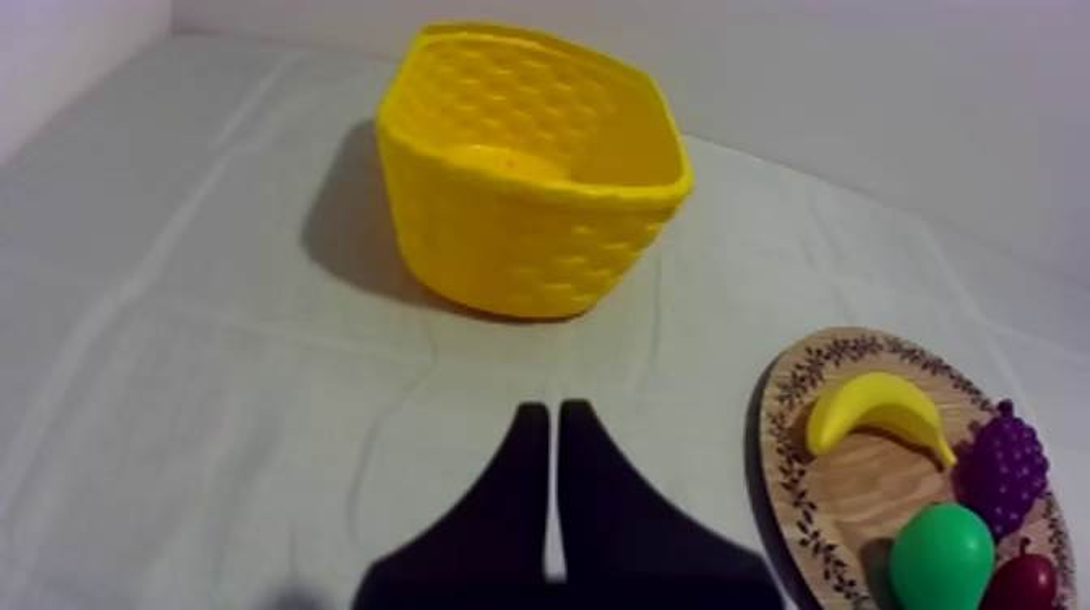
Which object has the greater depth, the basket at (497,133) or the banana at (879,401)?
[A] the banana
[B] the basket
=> B
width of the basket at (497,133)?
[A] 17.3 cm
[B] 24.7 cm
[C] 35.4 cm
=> A
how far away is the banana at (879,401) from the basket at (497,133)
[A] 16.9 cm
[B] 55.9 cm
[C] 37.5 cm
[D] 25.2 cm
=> C
